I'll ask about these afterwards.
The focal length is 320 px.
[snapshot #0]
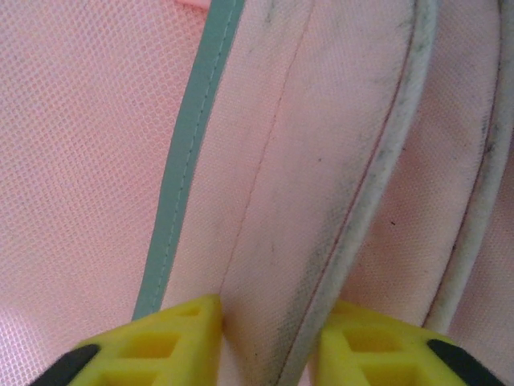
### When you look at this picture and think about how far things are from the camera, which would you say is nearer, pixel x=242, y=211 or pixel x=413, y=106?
Pixel x=413, y=106.

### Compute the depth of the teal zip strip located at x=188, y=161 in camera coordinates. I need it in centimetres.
About 10.4 centimeters.

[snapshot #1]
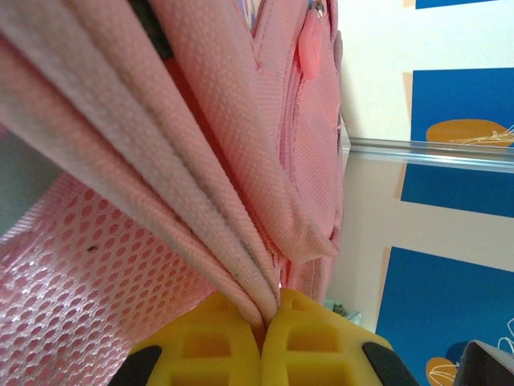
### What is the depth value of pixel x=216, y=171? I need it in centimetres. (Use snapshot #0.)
About 9.7 centimeters.

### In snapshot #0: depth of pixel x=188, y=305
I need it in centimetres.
About 8.4 centimeters.

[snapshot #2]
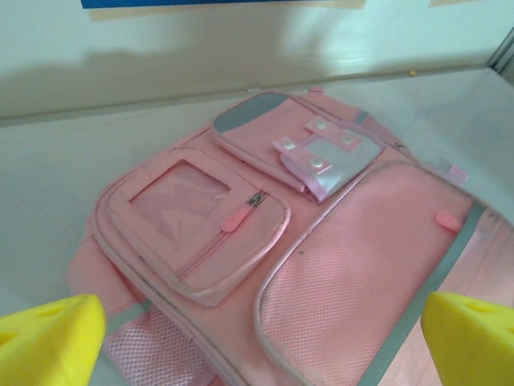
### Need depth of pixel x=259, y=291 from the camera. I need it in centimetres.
About 21.8 centimeters.

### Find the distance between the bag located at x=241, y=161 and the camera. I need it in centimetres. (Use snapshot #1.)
About 7.5 centimeters.

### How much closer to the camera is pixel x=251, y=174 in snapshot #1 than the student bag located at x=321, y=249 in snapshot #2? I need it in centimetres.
16.2 centimeters.

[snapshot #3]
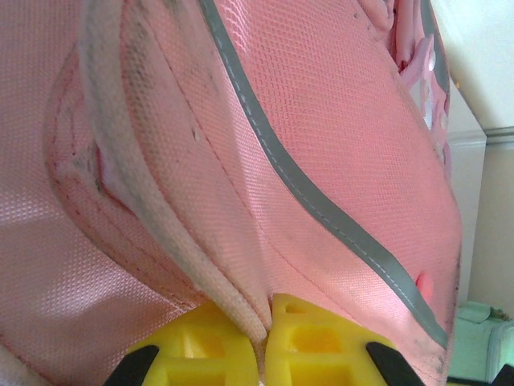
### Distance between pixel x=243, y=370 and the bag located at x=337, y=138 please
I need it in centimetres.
About 10.3 centimeters.

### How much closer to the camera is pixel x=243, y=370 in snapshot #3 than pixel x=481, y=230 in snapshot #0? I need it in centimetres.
4.0 centimeters.

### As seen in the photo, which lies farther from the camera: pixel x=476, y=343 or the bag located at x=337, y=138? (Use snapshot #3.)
Pixel x=476, y=343.

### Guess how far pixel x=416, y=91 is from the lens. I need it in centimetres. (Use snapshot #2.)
About 58.8 centimeters.

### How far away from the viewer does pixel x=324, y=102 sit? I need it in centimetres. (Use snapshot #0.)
About 7.5 centimeters.

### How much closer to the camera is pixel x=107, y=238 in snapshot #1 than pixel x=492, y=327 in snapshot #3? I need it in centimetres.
38.0 centimeters.

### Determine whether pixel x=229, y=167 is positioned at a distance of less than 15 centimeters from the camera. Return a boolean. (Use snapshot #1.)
True

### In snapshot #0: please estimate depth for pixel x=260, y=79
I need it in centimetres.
About 8.7 centimeters.

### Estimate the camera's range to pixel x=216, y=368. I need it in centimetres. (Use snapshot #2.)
About 20.9 centimeters.

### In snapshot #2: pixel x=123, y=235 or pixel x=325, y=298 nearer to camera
Pixel x=325, y=298.

